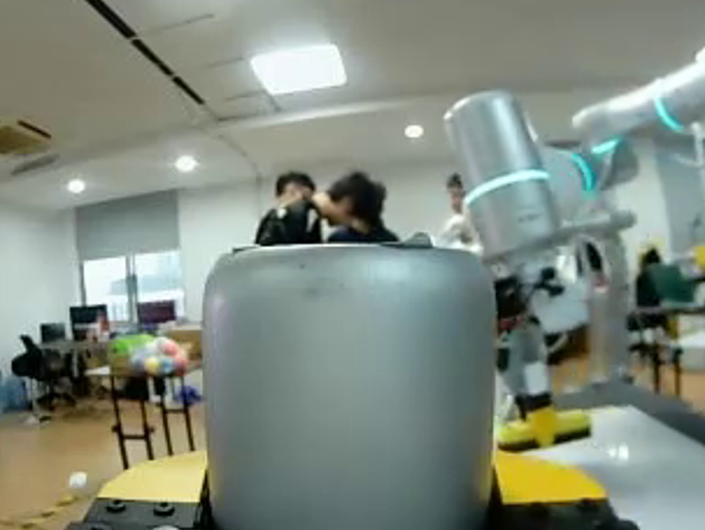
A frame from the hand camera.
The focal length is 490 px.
* **camera-to-pixel (68, 59) distance:** 2.55 meters
* **camera-to-pixel (599, 305) distance:** 2.20 meters
* **camera-to-pixel (280, 31) distance:** 2.80 meters
* **camera-to-pixel (634, 421) distance:** 0.61 meters
* **camera-to-pixel (8, 375) distance:** 4.21 meters
